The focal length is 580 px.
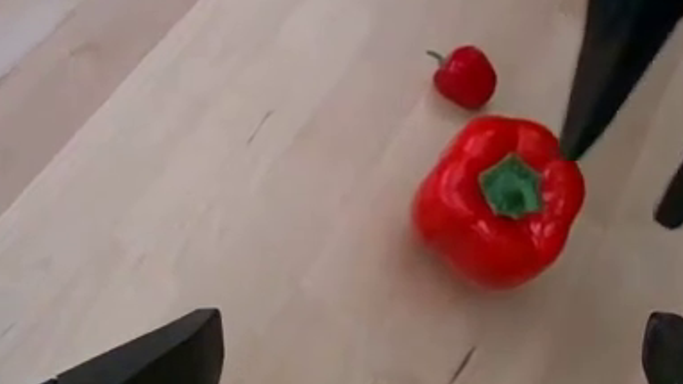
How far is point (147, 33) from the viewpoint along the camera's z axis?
33.9cm

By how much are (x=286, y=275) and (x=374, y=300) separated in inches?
1.90

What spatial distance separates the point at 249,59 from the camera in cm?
34.4

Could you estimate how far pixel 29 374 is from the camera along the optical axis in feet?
0.865

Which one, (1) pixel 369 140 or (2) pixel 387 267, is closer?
(2) pixel 387 267

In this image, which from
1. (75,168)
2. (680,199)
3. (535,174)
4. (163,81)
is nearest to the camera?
(680,199)

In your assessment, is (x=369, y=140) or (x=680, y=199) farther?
(x=369, y=140)

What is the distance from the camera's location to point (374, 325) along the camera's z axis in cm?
30.0

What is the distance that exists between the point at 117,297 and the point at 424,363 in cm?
15.8

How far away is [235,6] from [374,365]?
223 mm

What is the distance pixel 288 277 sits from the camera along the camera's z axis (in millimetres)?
301

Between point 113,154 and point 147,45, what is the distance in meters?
0.068

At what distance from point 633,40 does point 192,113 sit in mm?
224

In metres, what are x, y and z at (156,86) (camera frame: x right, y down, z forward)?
(-0.100, -0.057, 0.327)

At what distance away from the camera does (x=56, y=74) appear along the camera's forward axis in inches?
12.58

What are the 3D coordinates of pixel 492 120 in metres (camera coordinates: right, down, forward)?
(0.071, -0.033, 0.272)

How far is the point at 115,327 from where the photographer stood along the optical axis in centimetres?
27.8

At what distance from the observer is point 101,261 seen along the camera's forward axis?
288mm

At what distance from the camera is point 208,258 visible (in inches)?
11.72

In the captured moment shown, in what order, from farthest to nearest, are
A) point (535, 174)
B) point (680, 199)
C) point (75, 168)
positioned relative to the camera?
point (75, 168) > point (535, 174) > point (680, 199)

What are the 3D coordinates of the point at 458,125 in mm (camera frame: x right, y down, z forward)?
(72, -40, 354)

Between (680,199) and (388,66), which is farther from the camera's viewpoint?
(388,66)

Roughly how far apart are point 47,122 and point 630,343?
34.3cm
